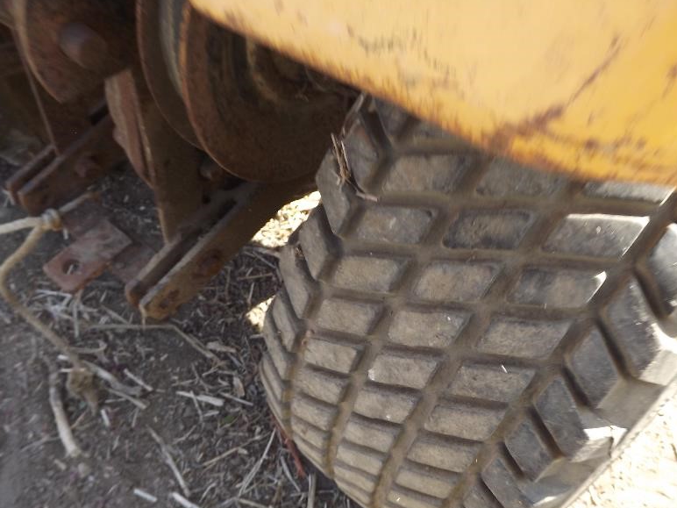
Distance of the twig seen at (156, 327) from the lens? The twig seen at (156, 327) sits about 38.4 inches away.
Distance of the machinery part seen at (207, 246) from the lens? The machinery part seen at (207, 246) sits about 31.9 inches away.
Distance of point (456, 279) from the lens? Point (456, 279) sits about 22.0 inches away.
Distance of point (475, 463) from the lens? Point (475, 463) sits about 25.5 inches away.
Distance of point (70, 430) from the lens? Point (70, 430) sits about 34.8 inches away.
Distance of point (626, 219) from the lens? Point (626, 219) sits about 20.4 inches away.
